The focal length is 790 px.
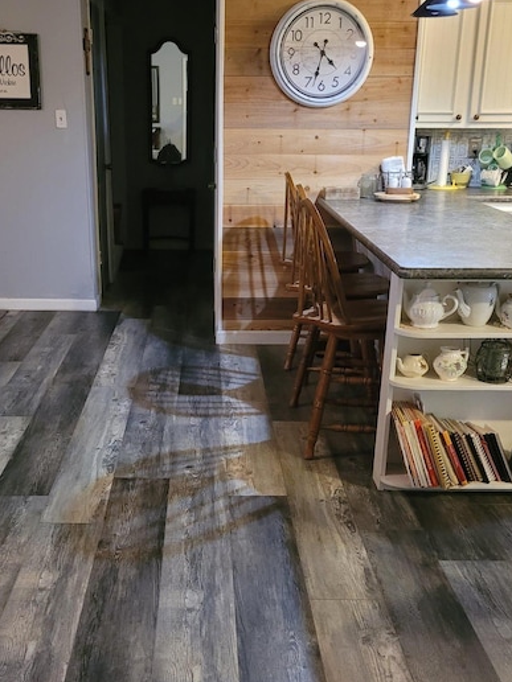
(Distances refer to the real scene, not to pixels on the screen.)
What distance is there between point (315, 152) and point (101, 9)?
2.57m

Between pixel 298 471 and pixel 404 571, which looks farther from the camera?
pixel 298 471

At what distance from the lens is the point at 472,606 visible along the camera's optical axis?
7.54 feet

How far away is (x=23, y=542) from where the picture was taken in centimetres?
255

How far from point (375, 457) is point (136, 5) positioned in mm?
6034

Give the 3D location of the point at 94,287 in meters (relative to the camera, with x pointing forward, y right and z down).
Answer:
(5.52, -1.13, -0.37)

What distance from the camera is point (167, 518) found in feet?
8.98

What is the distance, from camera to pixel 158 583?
2356 millimetres

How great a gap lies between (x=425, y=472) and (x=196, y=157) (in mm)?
5717

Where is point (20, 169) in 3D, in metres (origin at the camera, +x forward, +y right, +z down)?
(5.27, -1.57, -1.14)

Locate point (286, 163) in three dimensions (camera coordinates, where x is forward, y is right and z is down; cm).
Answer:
(465, 17, -102)

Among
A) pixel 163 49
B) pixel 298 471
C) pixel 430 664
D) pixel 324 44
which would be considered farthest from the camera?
pixel 163 49

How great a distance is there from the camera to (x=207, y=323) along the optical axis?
17.4 ft

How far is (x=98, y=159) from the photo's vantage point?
19.5ft

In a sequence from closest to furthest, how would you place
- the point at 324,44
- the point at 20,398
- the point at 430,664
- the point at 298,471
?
the point at 430,664, the point at 298,471, the point at 20,398, the point at 324,44

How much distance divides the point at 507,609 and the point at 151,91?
6644 millimetres

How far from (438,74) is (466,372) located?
256cm

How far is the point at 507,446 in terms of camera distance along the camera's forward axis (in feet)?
10.0

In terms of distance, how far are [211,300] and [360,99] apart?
1933 millimetres

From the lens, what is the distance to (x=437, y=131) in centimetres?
517

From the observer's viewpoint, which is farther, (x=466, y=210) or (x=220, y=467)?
(x=466, y=210)

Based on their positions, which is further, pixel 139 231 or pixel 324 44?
pixel 139 231

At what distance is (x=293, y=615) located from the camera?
7.33 feet
